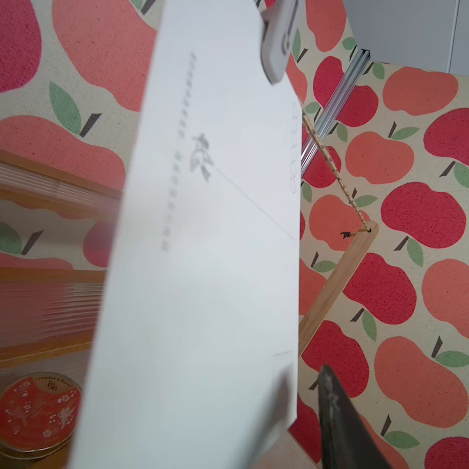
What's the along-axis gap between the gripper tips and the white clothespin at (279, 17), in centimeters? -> The white clothespin at (279, 17): 6.7cm.
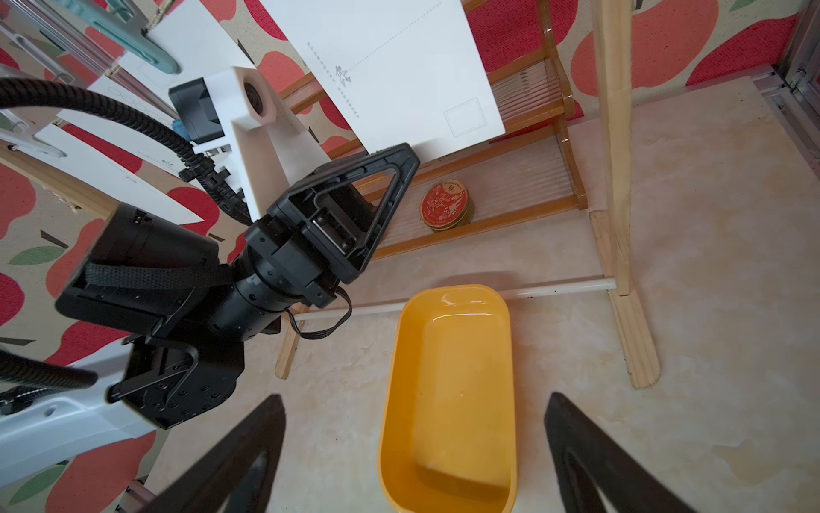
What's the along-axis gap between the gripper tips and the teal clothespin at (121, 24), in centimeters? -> The teal clothespin at (121, 24): 14.3cm.
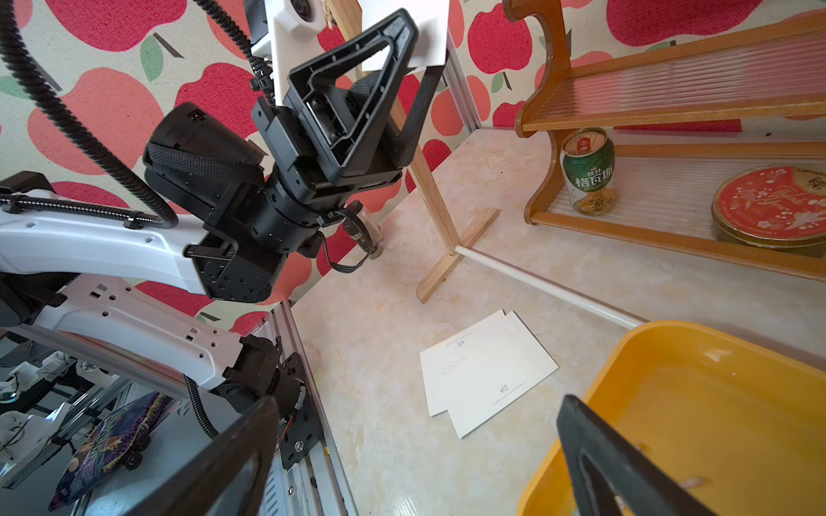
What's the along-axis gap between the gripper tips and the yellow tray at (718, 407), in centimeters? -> The yellow tray at (718, 407): 11.0cm.
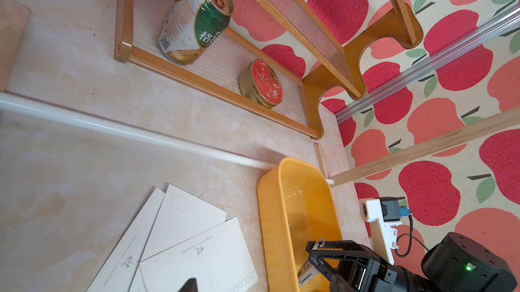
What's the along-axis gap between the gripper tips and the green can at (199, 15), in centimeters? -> The green can at (199, 15): 25.2cm.
